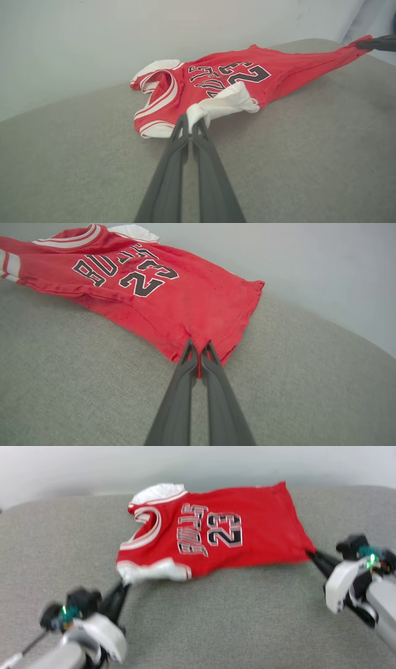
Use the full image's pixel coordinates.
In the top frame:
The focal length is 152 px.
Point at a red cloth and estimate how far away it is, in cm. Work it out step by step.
Position in the image: (309, 66)
Edges: (148, 101), (361, 49)
Size in pixels = √((361 - 148)² + (101 - 49)²) = 219 px
Physical size ≈ 39.6 cm
Distance = focal length × physical size / size in pixels = 152 × 39.6 / 219 = 27.5 cm
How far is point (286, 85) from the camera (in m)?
0.304
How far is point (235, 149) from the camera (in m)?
0.227
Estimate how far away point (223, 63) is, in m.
0.406
